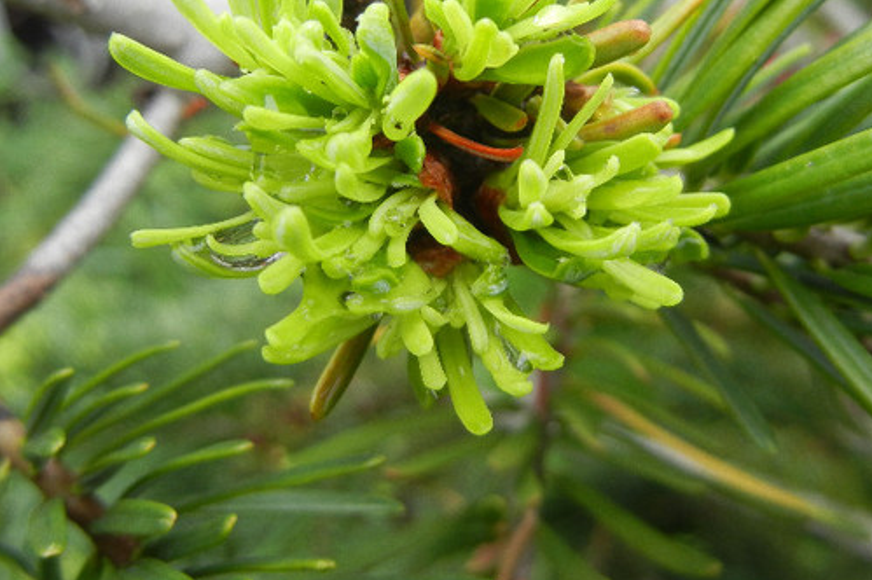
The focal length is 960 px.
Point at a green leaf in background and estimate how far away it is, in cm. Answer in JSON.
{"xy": [642, 533], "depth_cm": 10.6}
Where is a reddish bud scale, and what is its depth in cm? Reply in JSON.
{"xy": [476, 145], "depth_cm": 7.0}
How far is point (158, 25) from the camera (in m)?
0.107
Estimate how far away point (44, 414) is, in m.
0.089
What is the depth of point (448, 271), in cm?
7.2
